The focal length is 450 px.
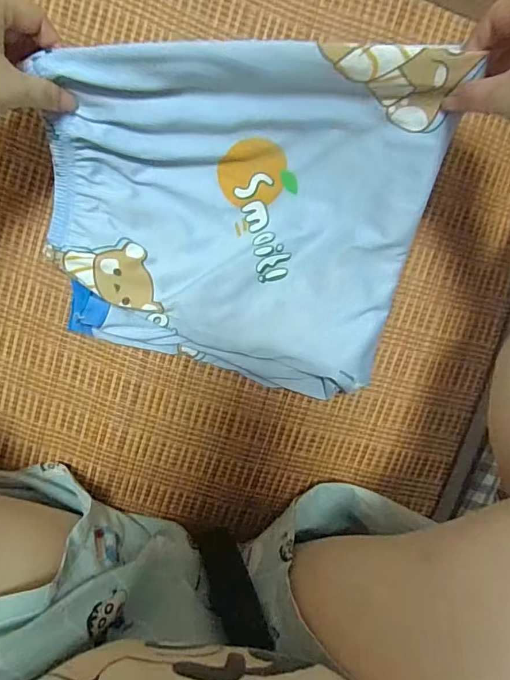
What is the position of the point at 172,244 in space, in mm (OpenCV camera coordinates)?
(-71, -80, 372)

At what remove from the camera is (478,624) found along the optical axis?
0.22 meters

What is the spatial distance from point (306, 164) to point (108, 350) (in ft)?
0.75

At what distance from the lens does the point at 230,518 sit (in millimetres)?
432

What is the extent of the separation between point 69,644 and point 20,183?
350 millimetres

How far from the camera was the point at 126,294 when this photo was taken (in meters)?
0.36

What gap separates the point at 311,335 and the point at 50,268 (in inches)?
9.15

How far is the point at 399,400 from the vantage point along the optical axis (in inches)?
16.95

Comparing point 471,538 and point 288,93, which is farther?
point 288,93

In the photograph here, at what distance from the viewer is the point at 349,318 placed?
38.9 cm

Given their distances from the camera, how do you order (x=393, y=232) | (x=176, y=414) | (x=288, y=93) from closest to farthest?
(x=288, y=93) < (x=393, y=232) < (x=176, y=414)

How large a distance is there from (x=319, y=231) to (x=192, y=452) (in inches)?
8.95

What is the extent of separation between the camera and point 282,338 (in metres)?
0.39

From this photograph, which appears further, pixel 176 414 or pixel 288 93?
pixel 176 414

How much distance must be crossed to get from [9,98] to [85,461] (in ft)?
0.98

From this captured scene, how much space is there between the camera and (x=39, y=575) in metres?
0.29

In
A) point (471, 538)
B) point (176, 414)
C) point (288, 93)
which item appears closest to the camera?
point (471, 538)

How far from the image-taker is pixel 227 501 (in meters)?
0.43

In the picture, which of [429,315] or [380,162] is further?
[429,315]

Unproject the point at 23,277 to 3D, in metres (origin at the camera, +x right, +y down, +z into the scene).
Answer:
(-0.202, -0.054, 0.377)

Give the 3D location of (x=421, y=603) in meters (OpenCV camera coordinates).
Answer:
(0.089, 0.143, 0.251)

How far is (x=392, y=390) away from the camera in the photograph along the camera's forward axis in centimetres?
42.8

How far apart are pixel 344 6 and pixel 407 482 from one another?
0.42 metres
